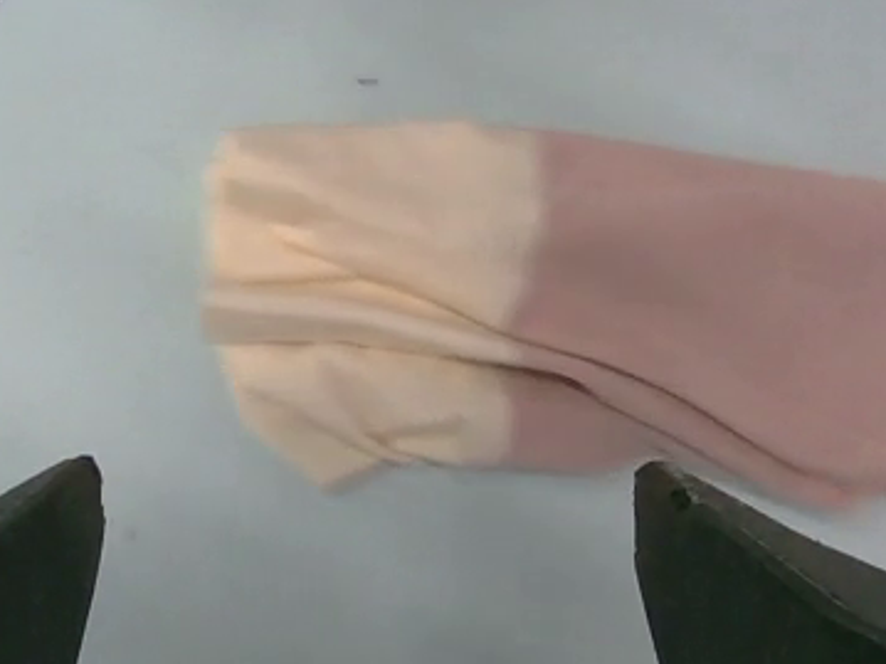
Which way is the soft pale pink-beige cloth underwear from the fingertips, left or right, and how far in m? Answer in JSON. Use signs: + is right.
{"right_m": 0.023}
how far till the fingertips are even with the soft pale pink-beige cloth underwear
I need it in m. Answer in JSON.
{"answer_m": 0.092}
